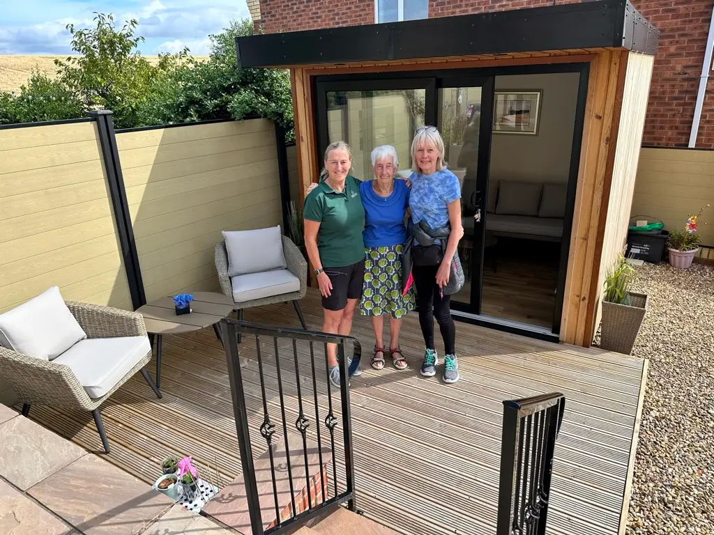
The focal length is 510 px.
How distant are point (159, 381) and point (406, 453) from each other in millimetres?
1907

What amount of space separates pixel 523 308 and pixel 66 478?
385cm

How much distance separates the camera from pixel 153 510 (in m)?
2.09

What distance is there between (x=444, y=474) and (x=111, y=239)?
10.3 feet

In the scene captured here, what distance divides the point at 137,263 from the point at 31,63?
82.5ft

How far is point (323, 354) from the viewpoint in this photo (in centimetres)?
411

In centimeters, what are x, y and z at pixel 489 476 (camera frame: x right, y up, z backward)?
(72, -114, -277)

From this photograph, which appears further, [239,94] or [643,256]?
[643,256]

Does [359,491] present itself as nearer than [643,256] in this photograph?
Yes

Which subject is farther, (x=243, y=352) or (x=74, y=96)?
(x=74, y=96)

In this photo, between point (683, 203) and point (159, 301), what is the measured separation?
20.1 feet

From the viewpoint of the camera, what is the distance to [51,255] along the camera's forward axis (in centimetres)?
372

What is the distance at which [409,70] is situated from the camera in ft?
13.6

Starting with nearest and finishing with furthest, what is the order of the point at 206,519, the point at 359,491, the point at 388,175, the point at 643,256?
the point at 206,519 → the point at 359,491 → the point at 388,175 → the point at 643,256

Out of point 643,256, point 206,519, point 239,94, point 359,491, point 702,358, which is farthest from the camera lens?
point 643,256

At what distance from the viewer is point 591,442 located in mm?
3014

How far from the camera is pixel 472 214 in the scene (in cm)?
438

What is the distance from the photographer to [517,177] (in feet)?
22.6

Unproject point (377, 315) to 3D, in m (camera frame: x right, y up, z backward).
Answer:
(0.15, -0.35, -3.69)

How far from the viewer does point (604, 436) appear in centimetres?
307

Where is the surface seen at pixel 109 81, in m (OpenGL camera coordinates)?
(-3.58, 2.70, -7.36)

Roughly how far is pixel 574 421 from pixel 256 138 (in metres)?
3.89

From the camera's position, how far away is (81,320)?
3564 mm
